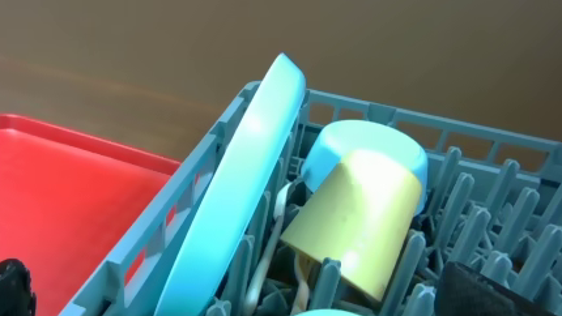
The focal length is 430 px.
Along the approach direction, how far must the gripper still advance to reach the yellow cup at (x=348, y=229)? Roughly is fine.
14 centimeters
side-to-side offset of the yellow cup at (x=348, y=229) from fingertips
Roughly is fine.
Right: 7 centimeters
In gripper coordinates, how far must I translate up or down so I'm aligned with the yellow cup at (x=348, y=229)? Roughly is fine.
Down: 9 centimeters
